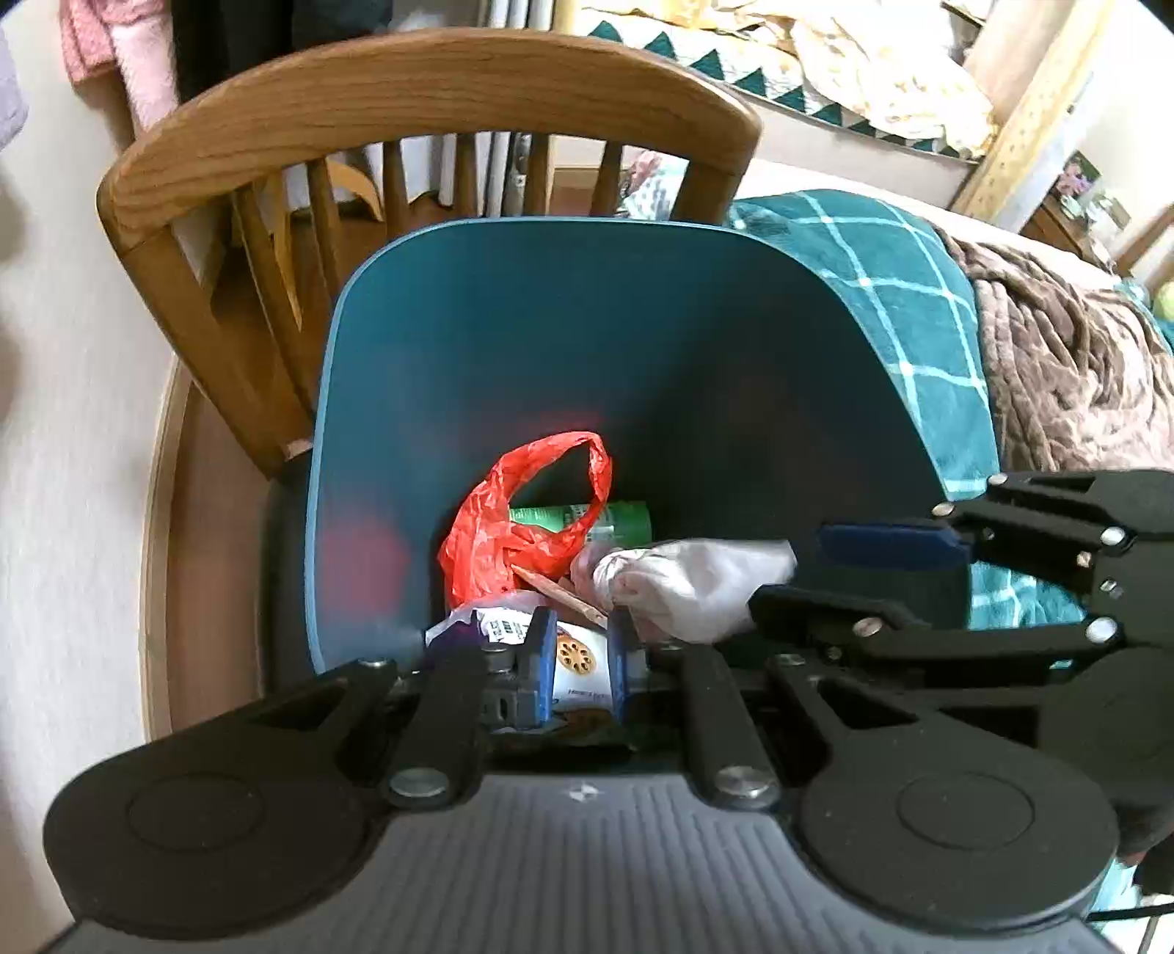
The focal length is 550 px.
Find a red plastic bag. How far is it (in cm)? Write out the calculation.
Location: (483, 544)
Edges: (447, 536), (609, 492)
Size in pixels = sqrt((609 - 447)^2 + (536 - 492)^2) = 168 px
True size ≈ 11.4 cm
Distance = focal length * true size / size in pixels = 550 * 11.4 / 168 = 37.3 cm
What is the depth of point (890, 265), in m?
0.452
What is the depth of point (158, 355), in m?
0.819
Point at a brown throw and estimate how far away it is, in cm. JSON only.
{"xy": [1041, 369], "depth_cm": 44.3}
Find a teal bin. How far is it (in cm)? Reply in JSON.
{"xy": [743, 409], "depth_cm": 30.5}
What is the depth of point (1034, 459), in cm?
38.1
